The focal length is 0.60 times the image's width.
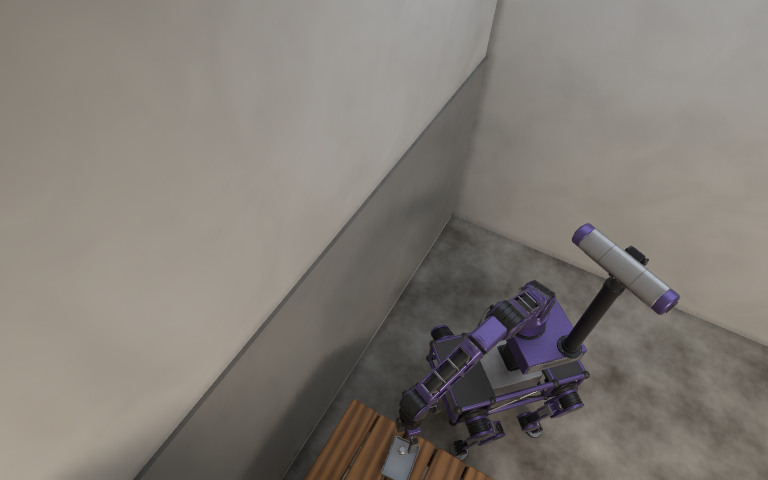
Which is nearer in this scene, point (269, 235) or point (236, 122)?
point (236, 122)

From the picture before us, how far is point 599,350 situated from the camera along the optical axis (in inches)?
106.96

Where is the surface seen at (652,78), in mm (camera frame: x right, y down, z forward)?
(1203, -723, 2108)

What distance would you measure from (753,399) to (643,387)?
59.1cm

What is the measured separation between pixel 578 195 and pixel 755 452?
5.154ft

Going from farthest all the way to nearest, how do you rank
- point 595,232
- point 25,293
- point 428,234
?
1. point 428,234
2. point 595,232
3. point 25,293

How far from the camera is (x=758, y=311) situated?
2643 mm

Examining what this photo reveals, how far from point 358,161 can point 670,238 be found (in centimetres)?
200.8

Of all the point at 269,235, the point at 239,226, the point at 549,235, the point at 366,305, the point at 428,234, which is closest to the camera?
the point at 239,226

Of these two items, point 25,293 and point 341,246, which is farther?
point 341,246

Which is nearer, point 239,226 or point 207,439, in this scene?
point 239,226

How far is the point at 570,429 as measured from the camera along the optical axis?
2425 mm

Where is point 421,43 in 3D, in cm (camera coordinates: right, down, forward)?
(12.7, -66.5, 159.2)

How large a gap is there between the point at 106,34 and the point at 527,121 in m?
2.282

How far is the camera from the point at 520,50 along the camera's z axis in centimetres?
231.9

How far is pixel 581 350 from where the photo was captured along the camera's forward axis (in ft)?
5.595

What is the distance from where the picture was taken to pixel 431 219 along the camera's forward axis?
275.1 centimetres

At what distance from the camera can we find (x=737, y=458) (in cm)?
236.3

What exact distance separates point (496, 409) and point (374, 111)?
4.460 ft

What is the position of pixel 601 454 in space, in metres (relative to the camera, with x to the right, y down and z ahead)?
(1.087, 1.072, 2.352)

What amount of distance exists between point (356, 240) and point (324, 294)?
0.769 ft

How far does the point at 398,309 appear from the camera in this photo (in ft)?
9.328

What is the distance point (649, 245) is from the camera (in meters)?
2.708
